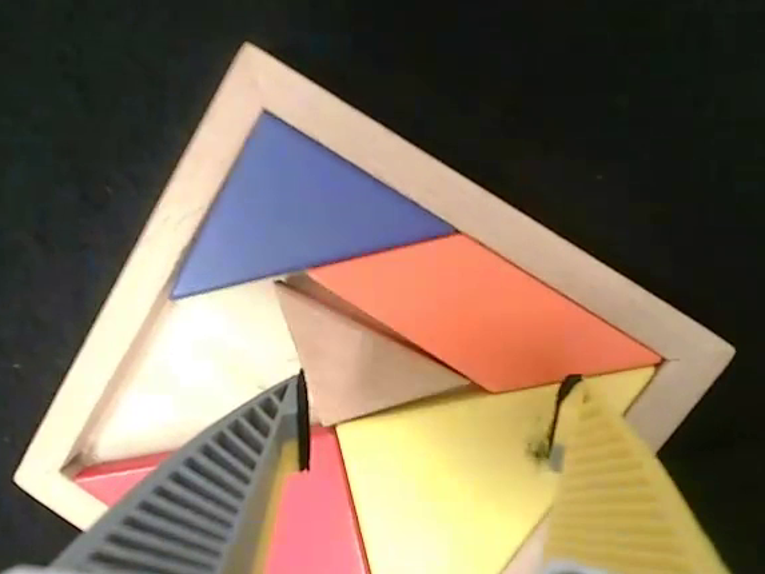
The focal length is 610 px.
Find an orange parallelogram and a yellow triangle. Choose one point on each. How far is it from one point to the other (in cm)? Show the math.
Orange parallelogram: pixel (485, 311), depth ≈ 13.5 cm
Yellow triangle: pixel (445, 511), depth ≈ 14.4 cm
Difference in the image plane ≈ 4.8 cm
Depth difference = 14.4 - 13.5 = 0.9 cm
Straight-line distance = √(difference in the image plane² + depth difference²) = √(4.8² + 0.9²) = 4.9 cm
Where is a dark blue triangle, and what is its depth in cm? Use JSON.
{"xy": [299, 210], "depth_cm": 13.9}
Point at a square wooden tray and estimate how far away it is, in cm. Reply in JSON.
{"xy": [365, 138], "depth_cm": 13.1}
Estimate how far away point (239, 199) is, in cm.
14.0
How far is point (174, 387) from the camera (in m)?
0.152
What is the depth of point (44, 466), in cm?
15.8
